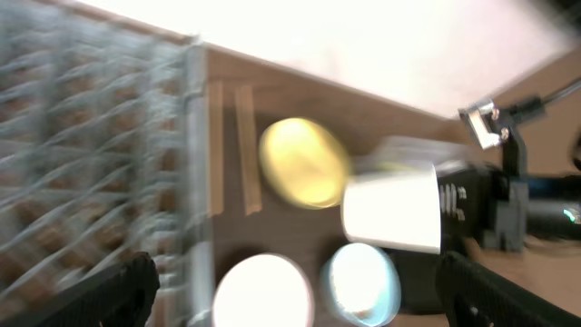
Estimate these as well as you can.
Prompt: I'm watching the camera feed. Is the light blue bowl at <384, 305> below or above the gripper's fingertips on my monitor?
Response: The light blue bowl at <384, 305> appears below the gripper's fingertips in the image.

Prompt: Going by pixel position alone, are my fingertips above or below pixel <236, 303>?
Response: In the 2D image, the fingertips are above pixel <236, 303>.

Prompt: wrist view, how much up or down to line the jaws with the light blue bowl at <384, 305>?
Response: Roughly 335 mm down.

